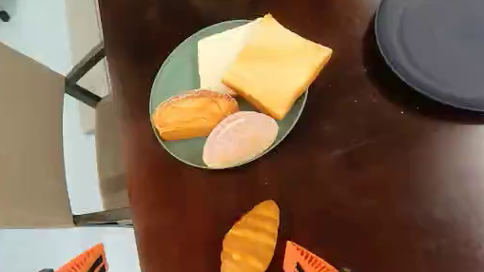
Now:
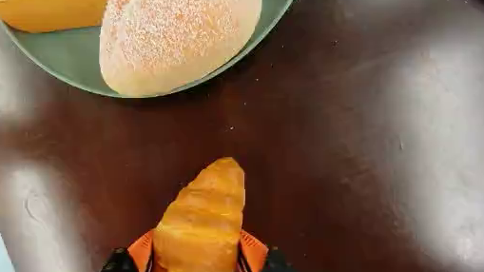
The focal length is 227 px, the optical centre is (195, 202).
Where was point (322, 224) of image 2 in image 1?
[323, 239]
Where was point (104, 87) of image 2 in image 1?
[203, 164]
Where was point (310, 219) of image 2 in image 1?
[314, 235]
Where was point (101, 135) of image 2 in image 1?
[195, 187]
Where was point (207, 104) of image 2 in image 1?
[252, 171]
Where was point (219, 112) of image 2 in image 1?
[258, 176]
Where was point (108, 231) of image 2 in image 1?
[194, 238]
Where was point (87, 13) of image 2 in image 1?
[197, 134]
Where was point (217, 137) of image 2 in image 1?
[257, 188]
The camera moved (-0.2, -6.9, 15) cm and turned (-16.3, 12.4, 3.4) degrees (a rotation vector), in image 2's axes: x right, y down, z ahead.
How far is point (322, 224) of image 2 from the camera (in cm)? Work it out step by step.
Match in image 1: (323, 239)
Lens distortion: small
Without the rotation = (323, 239) rotated by (16.3, -12.4, -3.4) degrees = (264, 168)
Shift in x = 264 - 322 = -58 px
Pixels from centre = 264 - 195 = 69 px
Depth = (focal length * move right - pixels from centre * move ahead) / shift = (227 * (-0.2) - 69 * 15) / (-58) = (-45.4 - 1035) / (-58) = -1080.4 / (-58) = 18.6 cm
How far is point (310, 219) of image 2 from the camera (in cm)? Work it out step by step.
Match in image 1: (314, 235)
Lens distortion: small
Without the rotation = (314, 235) rotated by (16.3, -12.4, -3.4) degrees = (257, 165)
Shift in y = 165 - 219 = -54 px
Pixels from centre = 165 - 202 = -37 px
Depth = (focal length * move down - pixels from centre * move ahead) / shift = (227 * (-6.9) - (-37) * 15) / (-54) = (-1566.3 - (-555)) / (-54) = -1011.3 / (-54) = 18.7 cm
